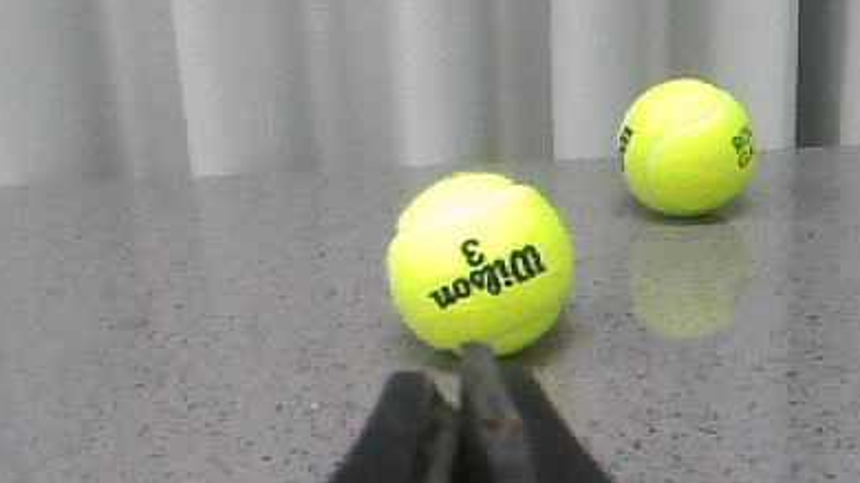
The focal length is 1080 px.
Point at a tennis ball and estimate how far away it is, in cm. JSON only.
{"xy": [479, 252], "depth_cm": 37.1}
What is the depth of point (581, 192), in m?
0.605
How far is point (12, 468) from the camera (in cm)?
34.8
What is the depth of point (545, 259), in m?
0.379
